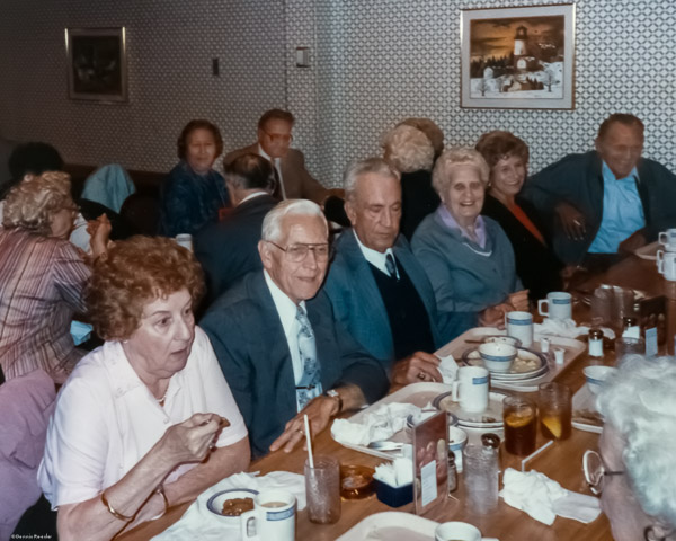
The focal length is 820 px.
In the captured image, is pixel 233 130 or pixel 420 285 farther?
pixel 233 130

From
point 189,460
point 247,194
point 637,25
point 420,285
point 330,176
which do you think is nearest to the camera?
point 189,460

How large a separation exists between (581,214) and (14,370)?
3651mm

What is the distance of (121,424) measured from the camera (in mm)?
2025

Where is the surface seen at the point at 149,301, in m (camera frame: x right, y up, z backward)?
(-0.48, -0.08, -2.09)

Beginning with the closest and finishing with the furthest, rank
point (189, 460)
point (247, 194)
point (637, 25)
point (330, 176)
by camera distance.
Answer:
point (189, 460) < point (247, 194) < point (637, 25) < point (330, 176)

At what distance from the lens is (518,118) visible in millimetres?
6207

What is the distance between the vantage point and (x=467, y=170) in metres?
3.84

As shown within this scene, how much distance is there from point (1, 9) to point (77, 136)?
5.27 ft

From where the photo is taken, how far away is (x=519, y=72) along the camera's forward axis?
611cm

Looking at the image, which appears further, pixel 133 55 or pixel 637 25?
pixel 133 55

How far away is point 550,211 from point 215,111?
10.8 feet

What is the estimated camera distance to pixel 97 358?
6.75 feet

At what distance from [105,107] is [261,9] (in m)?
2.17

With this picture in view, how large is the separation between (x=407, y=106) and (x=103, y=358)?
198 inches

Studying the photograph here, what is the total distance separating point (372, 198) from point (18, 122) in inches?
260

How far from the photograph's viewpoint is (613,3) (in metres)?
5.72

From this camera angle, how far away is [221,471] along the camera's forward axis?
7.18 ft

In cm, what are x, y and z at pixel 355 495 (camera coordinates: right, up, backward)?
(4, -53, -192)

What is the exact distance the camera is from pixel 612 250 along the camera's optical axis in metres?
5.59

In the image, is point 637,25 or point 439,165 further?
point 637,25

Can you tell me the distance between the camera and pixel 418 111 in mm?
6652

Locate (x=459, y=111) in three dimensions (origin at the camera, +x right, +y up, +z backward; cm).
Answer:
(95, 126, -645)
